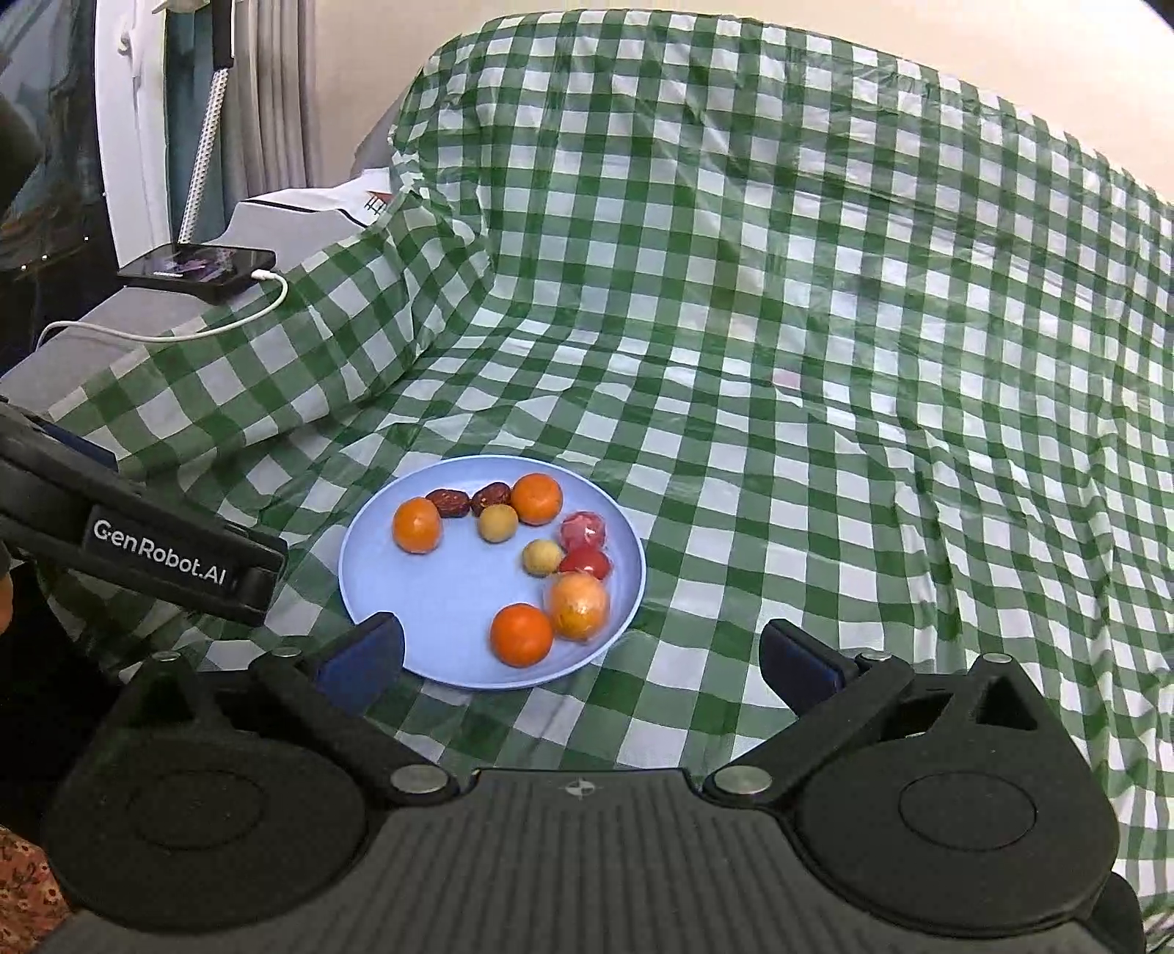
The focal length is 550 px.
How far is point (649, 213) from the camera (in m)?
0.598
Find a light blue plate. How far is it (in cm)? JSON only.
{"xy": [446, 594], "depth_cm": 34.2}
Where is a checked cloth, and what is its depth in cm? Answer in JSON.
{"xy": [845, 323], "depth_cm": 57.9}
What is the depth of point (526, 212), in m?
0.624
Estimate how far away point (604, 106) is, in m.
0.561
